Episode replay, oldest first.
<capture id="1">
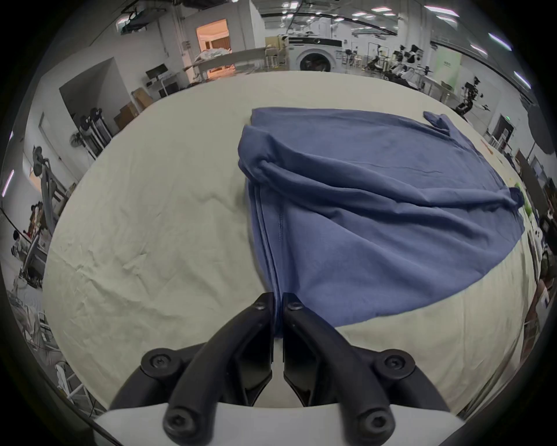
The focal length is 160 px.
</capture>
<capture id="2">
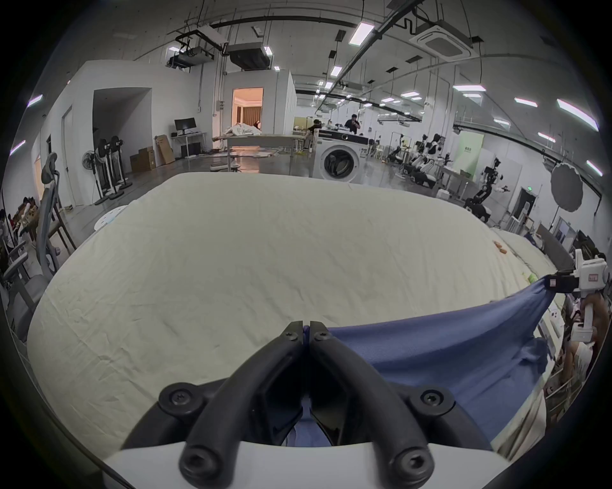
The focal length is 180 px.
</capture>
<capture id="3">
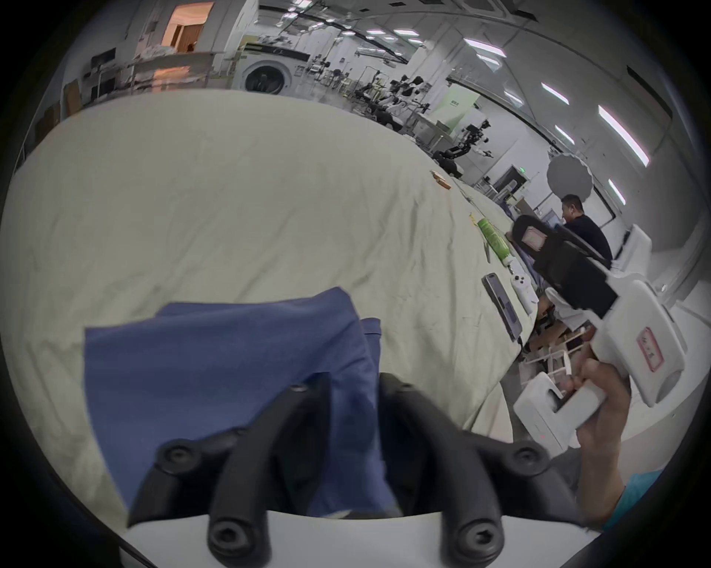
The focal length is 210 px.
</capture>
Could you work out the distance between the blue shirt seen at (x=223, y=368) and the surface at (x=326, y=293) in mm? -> 124 millimetres
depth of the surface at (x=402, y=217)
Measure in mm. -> 387 millimetres
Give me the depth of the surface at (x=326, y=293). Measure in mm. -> 216 millimetres
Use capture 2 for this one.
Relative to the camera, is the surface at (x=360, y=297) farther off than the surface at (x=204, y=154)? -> no
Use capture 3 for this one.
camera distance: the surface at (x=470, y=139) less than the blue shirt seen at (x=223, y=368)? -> no
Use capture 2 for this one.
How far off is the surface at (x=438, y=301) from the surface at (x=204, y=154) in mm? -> 6660 millimetres
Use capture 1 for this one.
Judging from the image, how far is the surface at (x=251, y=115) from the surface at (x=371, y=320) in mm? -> 378 millimetres
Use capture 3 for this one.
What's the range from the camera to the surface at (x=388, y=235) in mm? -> 333 millimetres
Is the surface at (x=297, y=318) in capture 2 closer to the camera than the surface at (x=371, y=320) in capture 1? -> no
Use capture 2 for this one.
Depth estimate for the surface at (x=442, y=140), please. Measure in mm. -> 4869 millimetres
